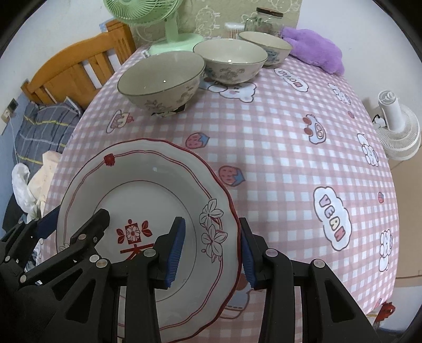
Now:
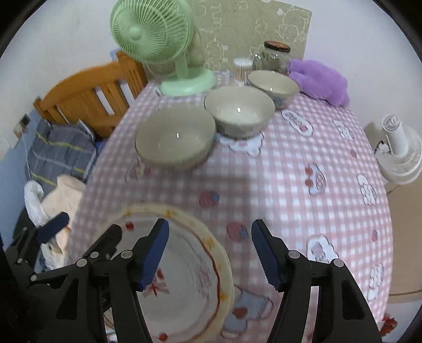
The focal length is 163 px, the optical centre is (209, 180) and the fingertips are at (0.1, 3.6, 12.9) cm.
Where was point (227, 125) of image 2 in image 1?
[217, 65]
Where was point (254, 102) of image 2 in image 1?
[246, 53]
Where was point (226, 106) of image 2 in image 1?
[217, 52]
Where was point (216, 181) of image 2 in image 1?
[205, 122]
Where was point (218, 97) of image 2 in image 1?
[208, 45]
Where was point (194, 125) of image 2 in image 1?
[182, 67]
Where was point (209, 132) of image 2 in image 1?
[198, 69]
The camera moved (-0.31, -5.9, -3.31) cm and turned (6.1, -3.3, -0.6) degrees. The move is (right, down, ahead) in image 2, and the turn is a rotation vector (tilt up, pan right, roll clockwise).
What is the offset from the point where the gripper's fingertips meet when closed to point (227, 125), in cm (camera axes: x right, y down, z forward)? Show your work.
In image 1: (217, 65)
Lens distortion: too large to triangulate
Depth ≈ 24.1 cm
Right of the camera ≈ 2.8 cm
Down from the camera ≈ -8.6 cm
From the fingertips = (right, down, depth) − fingertips = (2.8, -8.6, 24.1) − (0.1, 3.6, 12.9) = (2.7, -12.2, 11.2) cm
Between the fingers? no
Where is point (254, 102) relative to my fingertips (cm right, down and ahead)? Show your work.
In image 1: (246, 53)
Lens distortion: too large to triangulate
Depth ≈ 28.5 cm
Right of the camera ≈ 8.9 cm
Down from the camera ≈ -15.4 cm
From the fingertips = (right, down, depth) − fingertips = (8.9, -15.4, 28.5) − (0.1, 3.6, 12.9) = (8.8, -19.0, 15.6) cm
Between the fingers? no
